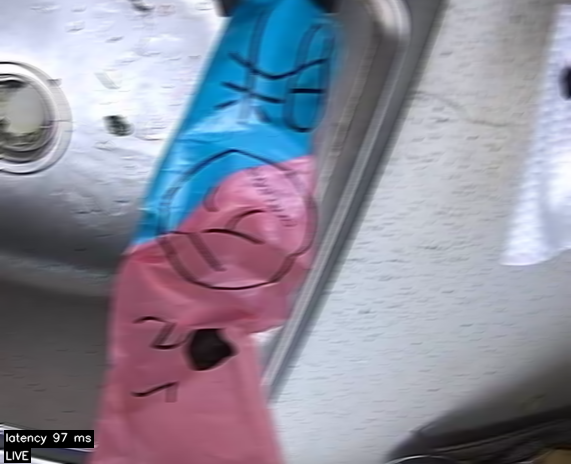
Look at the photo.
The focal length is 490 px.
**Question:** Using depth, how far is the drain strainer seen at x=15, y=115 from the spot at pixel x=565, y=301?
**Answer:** 0.488 metres

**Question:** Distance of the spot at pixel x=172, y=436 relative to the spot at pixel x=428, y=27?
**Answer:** 0.176 metres

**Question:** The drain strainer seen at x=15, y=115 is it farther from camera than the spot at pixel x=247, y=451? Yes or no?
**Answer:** yes

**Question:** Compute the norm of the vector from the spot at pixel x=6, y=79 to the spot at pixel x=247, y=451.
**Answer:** 0.388 metres

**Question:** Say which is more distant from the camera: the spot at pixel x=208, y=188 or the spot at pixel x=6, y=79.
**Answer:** the spot at pixel x=6, y=79

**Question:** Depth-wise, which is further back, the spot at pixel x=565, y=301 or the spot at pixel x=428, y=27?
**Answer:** the spot at pixel x=565, y=301

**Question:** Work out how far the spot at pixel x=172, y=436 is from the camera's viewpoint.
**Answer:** 0.086 metres

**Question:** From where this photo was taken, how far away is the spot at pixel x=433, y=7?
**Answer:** 0.175 metres

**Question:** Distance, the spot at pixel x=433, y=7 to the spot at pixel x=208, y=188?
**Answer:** 0.141 metres

